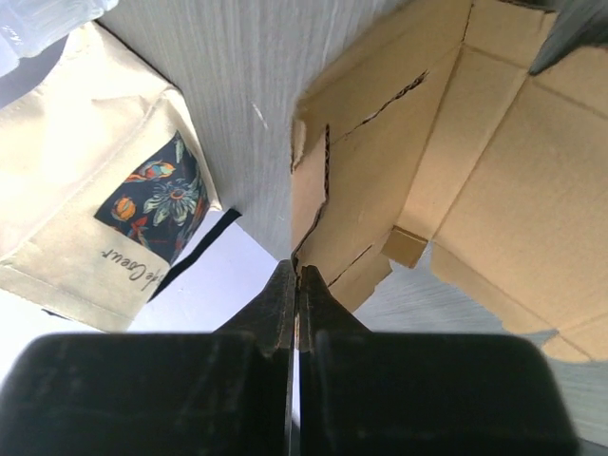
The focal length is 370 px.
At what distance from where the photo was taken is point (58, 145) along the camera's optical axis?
382 mm

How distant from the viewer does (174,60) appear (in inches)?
12.70

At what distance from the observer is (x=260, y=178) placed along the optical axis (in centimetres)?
39.7

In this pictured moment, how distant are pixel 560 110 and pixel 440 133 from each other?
0.048 metres

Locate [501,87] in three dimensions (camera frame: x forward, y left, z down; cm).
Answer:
(12.7, -6.8, -4.8)

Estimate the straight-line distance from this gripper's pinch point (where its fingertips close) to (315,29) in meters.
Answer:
0.115

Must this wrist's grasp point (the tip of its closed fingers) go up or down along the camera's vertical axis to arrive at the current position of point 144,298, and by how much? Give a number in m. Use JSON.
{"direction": "down", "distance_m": 0.068}

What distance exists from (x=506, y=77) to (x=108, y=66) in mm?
385

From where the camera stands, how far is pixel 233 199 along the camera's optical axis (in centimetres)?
56.0

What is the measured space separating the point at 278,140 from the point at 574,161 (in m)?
0.209

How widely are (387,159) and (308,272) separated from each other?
54mm

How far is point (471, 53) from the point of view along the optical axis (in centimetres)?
12.6

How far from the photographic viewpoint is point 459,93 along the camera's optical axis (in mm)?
140

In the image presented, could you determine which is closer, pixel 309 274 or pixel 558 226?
pixel 309 274

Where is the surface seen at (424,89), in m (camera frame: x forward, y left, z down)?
(0.131, -0.042, -0.049)

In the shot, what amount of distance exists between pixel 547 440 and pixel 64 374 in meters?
0.041

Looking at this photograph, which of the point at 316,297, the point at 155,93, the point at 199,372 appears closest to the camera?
the point at 199,372

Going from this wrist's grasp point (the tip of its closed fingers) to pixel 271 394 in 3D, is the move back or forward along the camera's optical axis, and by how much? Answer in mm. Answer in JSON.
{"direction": "back", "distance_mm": 98}

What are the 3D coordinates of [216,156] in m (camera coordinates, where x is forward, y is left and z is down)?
(0.456, 0.109, -0.087)

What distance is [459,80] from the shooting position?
0.449ft

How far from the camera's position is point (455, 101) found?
0.144 metres

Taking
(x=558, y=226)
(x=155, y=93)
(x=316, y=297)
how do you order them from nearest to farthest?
(x=316, y=297), (x=558, y=226), (x=155, y=93)

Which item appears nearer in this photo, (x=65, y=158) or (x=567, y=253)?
(x=567, y=253)

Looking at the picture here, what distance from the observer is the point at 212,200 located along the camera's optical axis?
62.4 centimetres

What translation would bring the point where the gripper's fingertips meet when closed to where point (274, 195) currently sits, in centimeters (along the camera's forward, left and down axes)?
(25.8, 3.1, -5.3)

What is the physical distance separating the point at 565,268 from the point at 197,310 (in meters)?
0.635

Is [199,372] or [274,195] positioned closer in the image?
[199,372]
